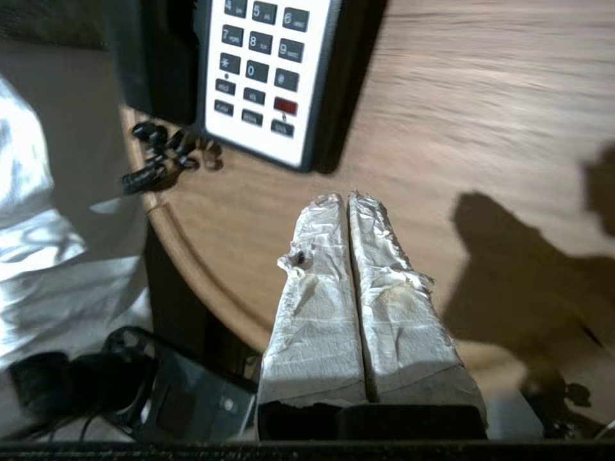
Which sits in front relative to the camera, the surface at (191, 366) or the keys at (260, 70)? The keys at (260, 70).
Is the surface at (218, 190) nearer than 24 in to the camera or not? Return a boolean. True
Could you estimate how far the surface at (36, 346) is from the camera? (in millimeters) 645 mm.
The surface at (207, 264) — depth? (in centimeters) 31.6 cm.
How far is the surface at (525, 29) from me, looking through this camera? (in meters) 0.181 m.
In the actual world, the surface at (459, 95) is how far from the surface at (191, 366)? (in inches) 19.8 in.
